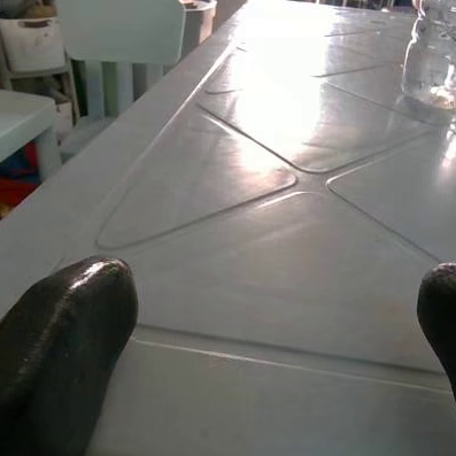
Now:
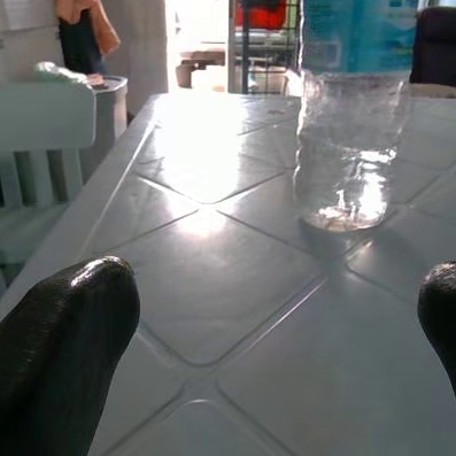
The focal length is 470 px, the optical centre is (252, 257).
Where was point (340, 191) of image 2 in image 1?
[455, 62]
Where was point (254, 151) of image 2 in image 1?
[355, 46]
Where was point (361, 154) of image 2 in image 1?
out of view
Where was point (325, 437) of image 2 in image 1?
[432, 232]
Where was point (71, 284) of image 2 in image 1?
on the gripper
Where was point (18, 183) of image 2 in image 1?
[103, 93]
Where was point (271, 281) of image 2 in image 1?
[376, 132]
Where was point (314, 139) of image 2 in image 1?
[437, 2]
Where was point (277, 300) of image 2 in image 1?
[382, 144]
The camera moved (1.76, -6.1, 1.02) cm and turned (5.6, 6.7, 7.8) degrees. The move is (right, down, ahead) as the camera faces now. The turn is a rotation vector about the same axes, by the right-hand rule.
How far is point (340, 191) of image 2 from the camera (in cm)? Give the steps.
Same point in image 1: (455, 62)
Lens distortion: small
Without the rotation = (455, 62) rotated by (-5.6, -6.7, -7.8) degrees = (364, 100)
Parallax in y = 100 − 191 = -91 px
Pixels from centre = 100 − 257 = -157 px
Depth = (focal length × move down − pixels from centre × move ahead) / parallax = (470 × (-6.1) − (-157) × 1.02) / (-91) = (-2867 − (-160.14)) / (-91) = -2706.86 / (-91) = 29.7 cm
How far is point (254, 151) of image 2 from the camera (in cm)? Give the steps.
Same point in image 1: (355, 46)
Lens distortion: small
Without the rotation = (355, 46) rotated by (-5.6, -6.7, -7.8) degrees = (271, 94)
Parallax in y = 94 − 151 = -57 px
Pixels from centre = 94 − 257 = -163 px
Depth = (focal length × move down − pixels from centre × move ahead) / parallax = (470 × (-6.1) − (-163) × 1.02) / (-57) = (-2867 − (-166.26)) / (-57) = -2700.74 / (-57) = 47.4 cm
